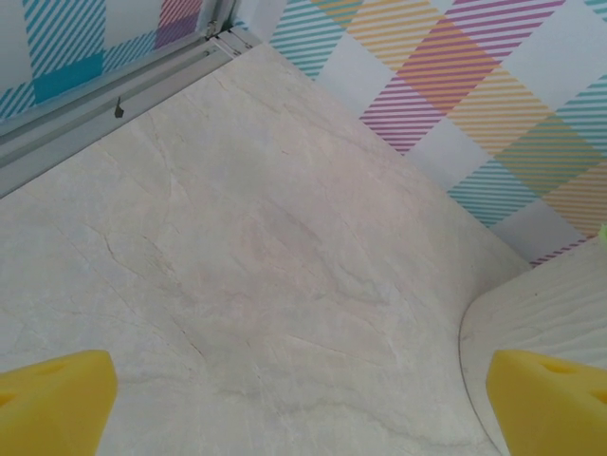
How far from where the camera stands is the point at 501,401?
3.46 inches

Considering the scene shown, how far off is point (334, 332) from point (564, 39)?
1.289 feet

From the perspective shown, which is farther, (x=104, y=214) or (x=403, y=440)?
(x=403, y=440)

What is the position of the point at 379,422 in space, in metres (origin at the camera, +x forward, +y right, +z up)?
(0.333, 0.074, -0.173)

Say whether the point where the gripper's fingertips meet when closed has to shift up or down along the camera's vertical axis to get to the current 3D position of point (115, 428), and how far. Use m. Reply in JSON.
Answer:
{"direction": "down", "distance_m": 0.098}

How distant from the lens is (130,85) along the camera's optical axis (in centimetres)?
41.5

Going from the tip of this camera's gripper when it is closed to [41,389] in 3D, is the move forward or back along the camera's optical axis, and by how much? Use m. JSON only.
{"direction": "back", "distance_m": 0.023}

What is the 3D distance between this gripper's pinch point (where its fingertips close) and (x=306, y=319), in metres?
0.262

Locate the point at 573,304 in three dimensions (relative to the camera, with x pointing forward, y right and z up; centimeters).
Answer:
(31.5, 23.5, -6.4)

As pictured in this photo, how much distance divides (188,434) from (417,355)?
239 millimetres

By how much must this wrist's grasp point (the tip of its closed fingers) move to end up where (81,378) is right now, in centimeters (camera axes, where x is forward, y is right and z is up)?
(-1.3, -4.8, 0.3)

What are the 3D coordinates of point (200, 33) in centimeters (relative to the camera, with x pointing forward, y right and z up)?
(53.3, -14.1, 28.1)

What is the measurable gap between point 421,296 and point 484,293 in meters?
0.113

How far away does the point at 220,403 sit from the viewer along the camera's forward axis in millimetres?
283

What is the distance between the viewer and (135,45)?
17.77 inches

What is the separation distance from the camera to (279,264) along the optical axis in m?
0.365

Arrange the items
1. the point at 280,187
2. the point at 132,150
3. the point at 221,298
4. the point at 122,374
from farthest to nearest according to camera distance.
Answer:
the point at 280,187 > the point at 132,150 > the point at 221,298 > the point at 122,374

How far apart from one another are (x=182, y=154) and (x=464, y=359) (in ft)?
1.215

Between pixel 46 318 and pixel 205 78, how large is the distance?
31.0 cm

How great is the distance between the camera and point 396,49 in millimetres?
475

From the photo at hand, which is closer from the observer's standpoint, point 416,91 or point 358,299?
point 358,299

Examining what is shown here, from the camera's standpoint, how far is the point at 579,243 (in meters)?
0.526

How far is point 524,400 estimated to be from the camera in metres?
0.079

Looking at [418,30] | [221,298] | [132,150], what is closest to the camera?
[221,298]

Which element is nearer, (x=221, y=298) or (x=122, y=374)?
(x=122, y=374)

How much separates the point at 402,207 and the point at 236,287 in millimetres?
262

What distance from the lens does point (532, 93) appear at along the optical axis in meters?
0.438
